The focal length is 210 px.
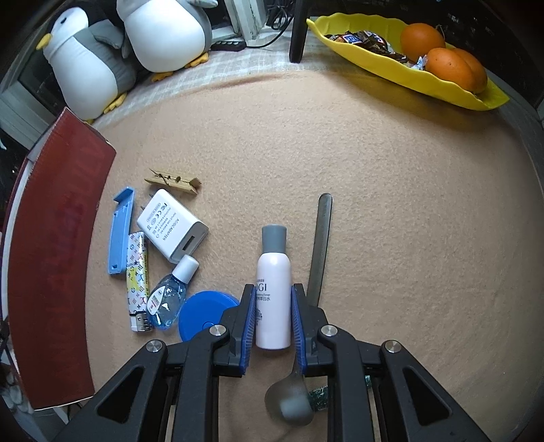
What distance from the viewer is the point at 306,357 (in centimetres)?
6.6

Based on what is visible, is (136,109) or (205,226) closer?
(205,226)

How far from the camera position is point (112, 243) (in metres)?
0.156

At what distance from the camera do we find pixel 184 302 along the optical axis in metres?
0.130

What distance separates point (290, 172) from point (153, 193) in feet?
0.406

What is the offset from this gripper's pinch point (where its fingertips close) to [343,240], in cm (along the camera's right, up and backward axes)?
(4.6, 3.3, -0.5)

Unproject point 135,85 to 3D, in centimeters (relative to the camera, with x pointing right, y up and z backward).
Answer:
(-26.2, 28.7, -25.7)

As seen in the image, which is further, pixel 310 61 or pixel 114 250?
pixel 310 61

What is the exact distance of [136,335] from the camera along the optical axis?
13.7 centimetres

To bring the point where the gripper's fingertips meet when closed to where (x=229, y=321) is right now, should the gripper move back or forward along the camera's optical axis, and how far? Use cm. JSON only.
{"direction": "back", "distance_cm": 4.4}

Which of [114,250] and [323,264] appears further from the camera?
[114,250]

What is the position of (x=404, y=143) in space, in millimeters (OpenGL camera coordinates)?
(116, 81, -146)

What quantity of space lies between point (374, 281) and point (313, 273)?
0.137 feet

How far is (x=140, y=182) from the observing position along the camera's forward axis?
0.574 ft

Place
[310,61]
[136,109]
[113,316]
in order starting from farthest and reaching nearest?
[136,109] > [310,61] > [113,316]

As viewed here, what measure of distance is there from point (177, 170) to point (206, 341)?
154 millimetres

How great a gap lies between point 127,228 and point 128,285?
0.048m

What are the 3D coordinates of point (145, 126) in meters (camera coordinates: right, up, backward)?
(-0.159, 0.137, -0.201)

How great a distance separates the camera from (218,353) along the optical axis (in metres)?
0.068

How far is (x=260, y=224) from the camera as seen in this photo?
14.5cm

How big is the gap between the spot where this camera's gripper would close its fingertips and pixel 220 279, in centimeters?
3.9

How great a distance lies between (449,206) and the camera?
127 millimetres

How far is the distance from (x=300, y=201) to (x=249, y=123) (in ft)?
0.304

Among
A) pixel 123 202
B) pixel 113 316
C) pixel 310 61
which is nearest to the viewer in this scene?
pixel 113 316

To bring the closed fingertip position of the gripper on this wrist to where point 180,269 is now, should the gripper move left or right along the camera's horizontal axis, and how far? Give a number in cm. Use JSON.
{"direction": "left", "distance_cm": 6.4}

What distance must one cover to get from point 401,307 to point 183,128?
251 mm

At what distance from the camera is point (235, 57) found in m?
0.218
